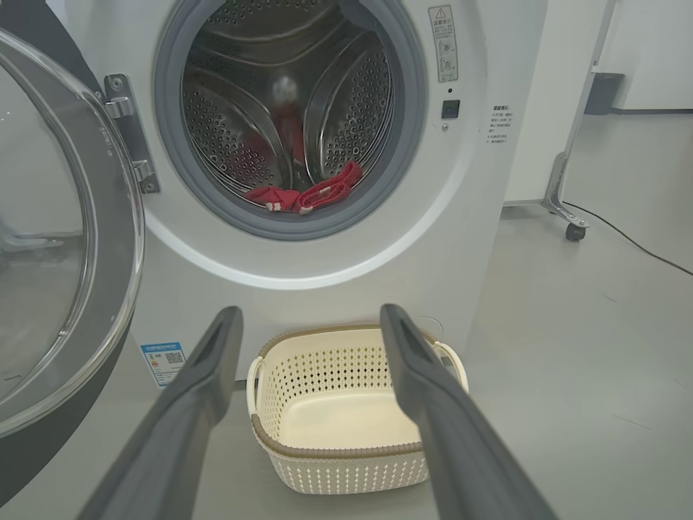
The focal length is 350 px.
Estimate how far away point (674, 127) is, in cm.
219.3
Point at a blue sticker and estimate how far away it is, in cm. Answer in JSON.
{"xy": [165, 358], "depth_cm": 56.4}
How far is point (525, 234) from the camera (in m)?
1.068
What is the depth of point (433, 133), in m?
0.433
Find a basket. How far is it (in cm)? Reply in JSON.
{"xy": [338, 438], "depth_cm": 53.1}
